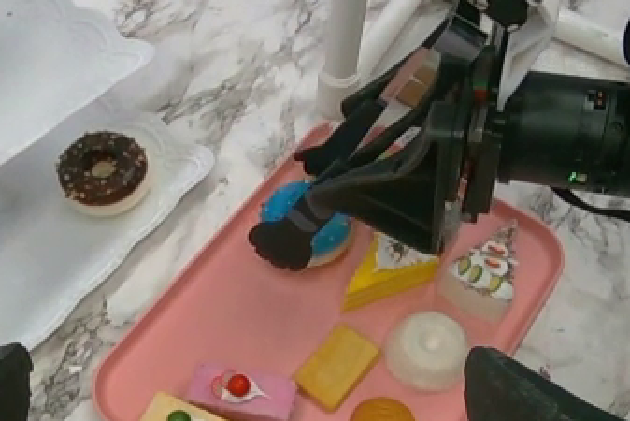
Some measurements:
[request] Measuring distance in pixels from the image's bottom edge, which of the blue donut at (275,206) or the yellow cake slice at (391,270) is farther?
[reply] the blue donut
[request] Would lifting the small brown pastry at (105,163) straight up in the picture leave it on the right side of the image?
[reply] no
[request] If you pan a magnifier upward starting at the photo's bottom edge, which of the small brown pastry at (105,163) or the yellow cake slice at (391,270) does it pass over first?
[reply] the yellow cake slice
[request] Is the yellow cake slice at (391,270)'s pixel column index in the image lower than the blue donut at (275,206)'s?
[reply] no
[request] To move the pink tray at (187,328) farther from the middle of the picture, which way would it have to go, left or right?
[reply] left
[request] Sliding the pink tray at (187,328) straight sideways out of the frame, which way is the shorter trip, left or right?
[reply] left
